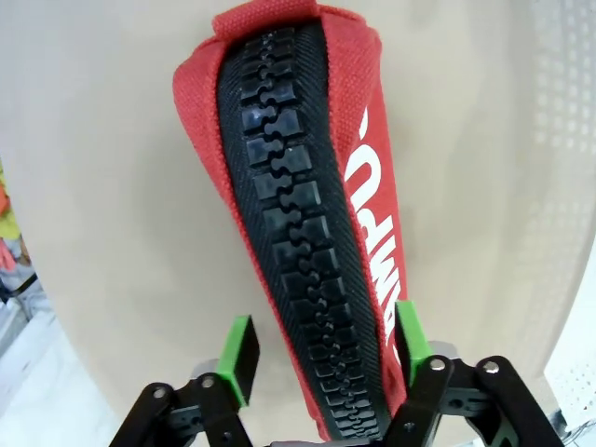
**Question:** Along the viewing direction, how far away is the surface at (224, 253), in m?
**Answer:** 0.194 m

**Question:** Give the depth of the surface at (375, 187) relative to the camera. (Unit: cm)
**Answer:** 14.8 cm

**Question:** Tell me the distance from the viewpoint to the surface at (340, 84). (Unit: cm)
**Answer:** 7.2 cm

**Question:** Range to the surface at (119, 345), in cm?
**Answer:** 22.5 cm

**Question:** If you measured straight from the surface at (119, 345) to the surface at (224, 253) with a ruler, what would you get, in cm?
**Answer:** 12.6 cm

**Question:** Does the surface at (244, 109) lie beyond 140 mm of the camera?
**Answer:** no

